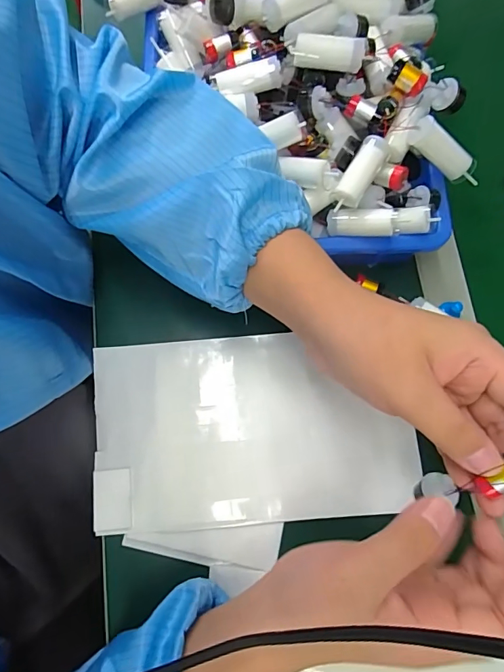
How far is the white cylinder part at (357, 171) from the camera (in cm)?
31.0
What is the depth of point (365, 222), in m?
0.315
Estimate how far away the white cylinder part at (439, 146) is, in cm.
31.1
